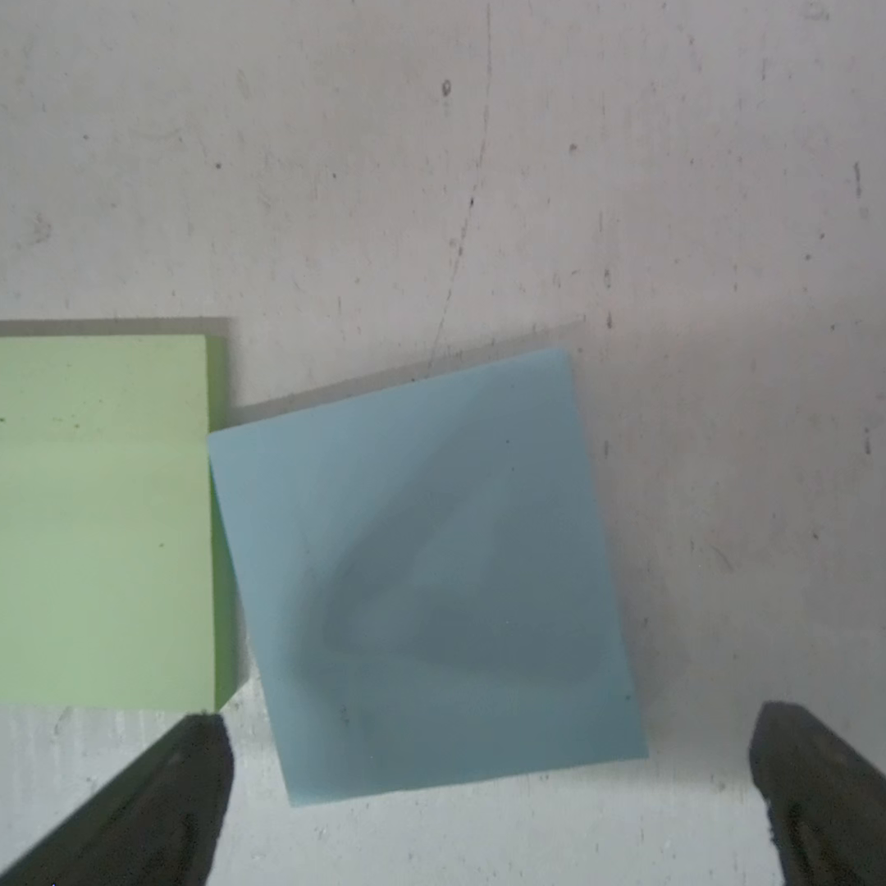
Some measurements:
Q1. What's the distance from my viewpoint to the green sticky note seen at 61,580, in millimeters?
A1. about 124 millimeters

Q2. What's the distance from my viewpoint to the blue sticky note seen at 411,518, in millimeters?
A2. about 111 millimeters

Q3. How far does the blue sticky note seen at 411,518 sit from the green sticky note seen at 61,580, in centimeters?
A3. about 8.2 centimeters

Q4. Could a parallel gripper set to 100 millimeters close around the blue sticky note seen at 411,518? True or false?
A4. true

